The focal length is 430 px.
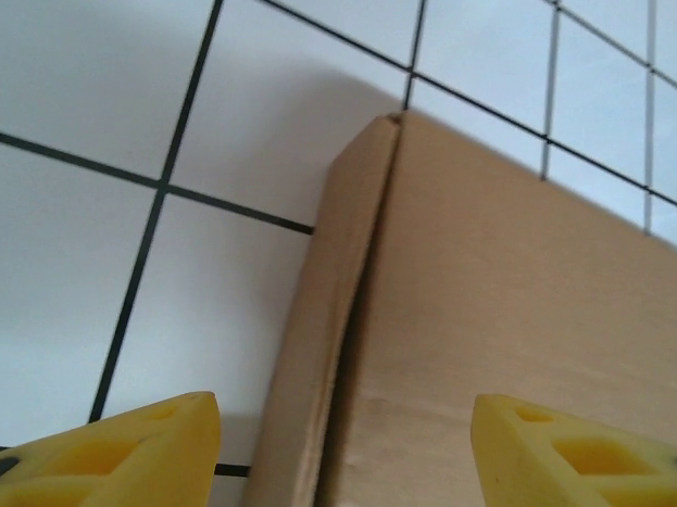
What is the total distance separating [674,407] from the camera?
7.56 inches

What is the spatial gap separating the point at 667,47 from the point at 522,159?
203 millimetres

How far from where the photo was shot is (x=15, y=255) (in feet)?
0.474

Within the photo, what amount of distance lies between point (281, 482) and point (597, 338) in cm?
13.8

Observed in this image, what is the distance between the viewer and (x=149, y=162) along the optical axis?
0.167 meters

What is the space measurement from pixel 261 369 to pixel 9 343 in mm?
86

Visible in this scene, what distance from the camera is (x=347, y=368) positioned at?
0.130 m

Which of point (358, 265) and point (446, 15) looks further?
point (446, 15)

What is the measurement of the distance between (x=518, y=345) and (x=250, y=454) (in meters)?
0.110

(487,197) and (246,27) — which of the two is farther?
(246,27)

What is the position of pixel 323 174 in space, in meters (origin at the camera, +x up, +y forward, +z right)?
(0.036, 0.197, -0.007)

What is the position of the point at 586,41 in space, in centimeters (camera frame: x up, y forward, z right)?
(14.6, 29.4, 17.1)

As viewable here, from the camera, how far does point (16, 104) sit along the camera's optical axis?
0.151 meters

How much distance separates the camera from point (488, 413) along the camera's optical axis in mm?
85

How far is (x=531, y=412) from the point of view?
0.080 m

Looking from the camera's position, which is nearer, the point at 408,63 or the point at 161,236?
the point at 161,236

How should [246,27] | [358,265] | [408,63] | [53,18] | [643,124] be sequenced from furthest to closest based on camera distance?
[643,124], [408,63], [246,27], [53,18], [358,265]

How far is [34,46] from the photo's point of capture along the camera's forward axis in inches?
6.15

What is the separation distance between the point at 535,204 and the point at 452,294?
0.194 feet

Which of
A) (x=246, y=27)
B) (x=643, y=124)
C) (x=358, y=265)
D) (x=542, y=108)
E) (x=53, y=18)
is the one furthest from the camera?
(x=643, y=124)

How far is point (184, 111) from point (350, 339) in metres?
0.116

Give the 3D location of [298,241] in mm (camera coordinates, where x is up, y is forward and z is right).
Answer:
(5, 187, -17)

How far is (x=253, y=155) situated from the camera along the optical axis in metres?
0.185
